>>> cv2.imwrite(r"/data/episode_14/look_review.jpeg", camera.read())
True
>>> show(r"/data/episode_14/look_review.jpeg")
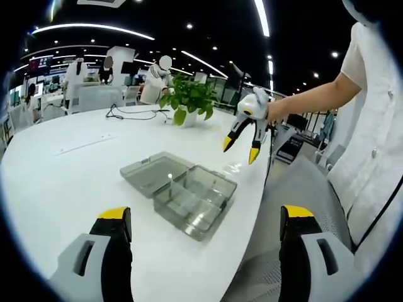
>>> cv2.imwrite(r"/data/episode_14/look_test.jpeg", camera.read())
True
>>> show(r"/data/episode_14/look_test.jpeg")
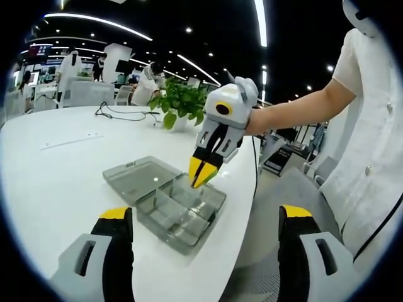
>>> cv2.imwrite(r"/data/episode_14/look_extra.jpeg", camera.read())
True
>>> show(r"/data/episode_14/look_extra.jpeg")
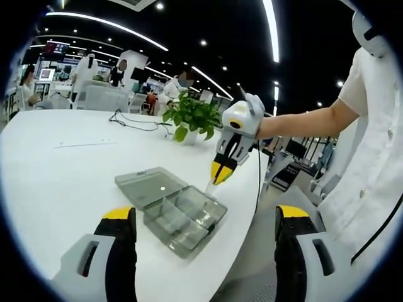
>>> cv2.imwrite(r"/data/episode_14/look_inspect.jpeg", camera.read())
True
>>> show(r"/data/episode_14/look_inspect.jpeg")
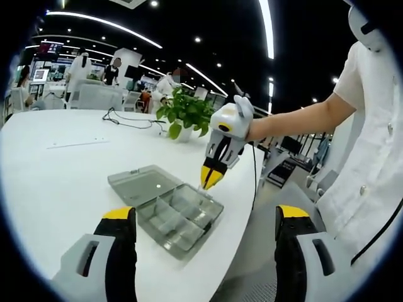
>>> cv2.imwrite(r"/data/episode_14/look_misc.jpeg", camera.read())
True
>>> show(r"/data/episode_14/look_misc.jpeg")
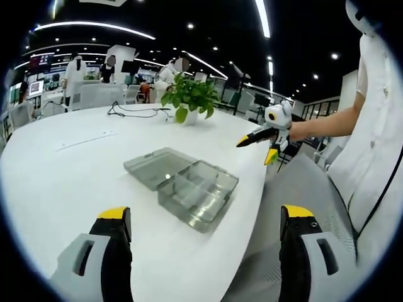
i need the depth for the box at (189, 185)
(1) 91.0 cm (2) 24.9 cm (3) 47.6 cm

2

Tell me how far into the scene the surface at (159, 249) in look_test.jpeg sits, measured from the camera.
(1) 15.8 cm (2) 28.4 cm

1

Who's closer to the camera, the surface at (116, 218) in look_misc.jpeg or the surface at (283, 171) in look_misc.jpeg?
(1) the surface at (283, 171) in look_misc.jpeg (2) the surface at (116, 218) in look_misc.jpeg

2

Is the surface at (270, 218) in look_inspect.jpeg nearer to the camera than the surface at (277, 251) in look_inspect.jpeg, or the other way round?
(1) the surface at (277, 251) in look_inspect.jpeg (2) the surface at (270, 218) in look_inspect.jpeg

1

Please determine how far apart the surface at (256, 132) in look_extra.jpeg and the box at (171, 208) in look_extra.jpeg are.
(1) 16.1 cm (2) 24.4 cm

2

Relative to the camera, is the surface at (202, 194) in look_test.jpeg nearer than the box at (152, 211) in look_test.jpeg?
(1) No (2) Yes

1

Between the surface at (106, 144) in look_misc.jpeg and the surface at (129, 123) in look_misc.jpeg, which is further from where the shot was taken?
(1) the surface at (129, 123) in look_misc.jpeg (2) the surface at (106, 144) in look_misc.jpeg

1

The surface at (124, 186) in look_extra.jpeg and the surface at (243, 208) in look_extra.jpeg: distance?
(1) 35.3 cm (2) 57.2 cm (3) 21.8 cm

1

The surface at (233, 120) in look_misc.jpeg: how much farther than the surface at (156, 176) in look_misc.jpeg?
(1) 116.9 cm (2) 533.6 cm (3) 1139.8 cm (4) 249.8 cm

1

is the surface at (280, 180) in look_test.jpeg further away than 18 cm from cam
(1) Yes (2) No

1

